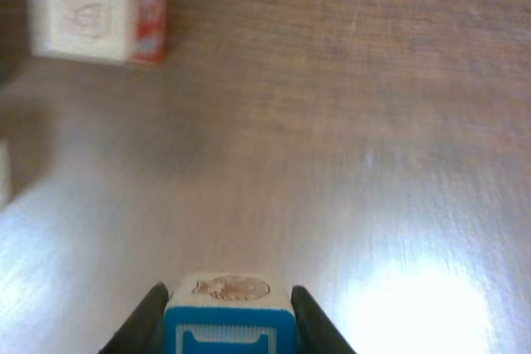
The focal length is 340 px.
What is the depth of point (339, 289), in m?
0.16
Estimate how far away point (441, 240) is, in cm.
14.5
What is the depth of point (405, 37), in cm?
12.6
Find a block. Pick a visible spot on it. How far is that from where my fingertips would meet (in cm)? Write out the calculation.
Where the fingertips would meet: at (226, 304), depth: about 9.5 cm
Block: at (228, 311), depth: about 7.1 cm
Forward = object depth - fingertip depth = 7.1 - 9.5 = -2.4 cm
Right of the fingertips: about 0.1 cm
Down from the fingertips: about -0.8 cm
Total distance = sqrt(forward^2 + right^2 + down^2) = sqrt((-2.4)^2 + 0.1^2 + (-0.8)^2) = 2.5 cm
